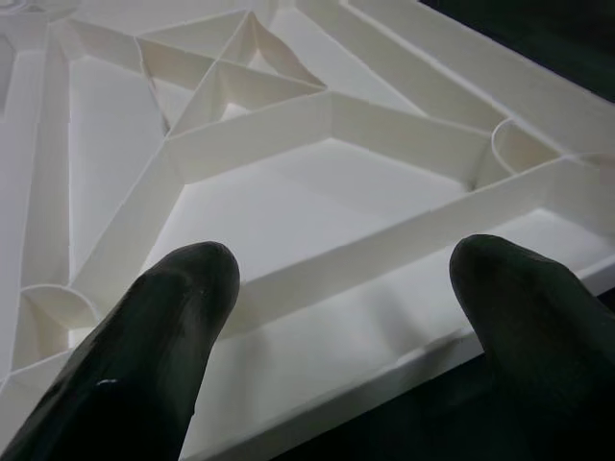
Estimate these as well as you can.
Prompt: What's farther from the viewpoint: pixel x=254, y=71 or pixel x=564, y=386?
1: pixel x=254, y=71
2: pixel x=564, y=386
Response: 1: pixel x=254, y=71

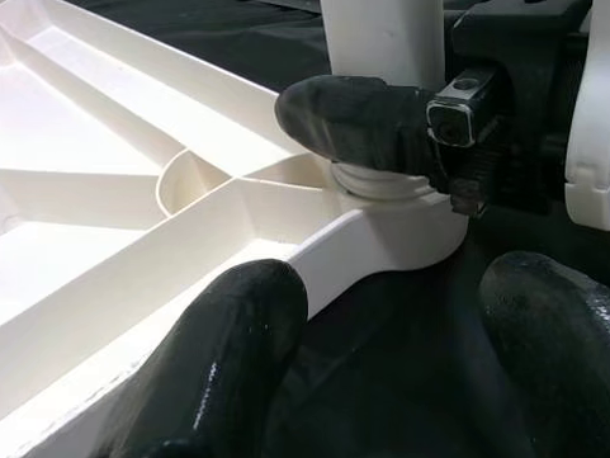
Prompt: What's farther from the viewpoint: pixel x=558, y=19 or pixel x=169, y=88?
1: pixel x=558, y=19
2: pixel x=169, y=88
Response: 2: pixel x=169, y=88

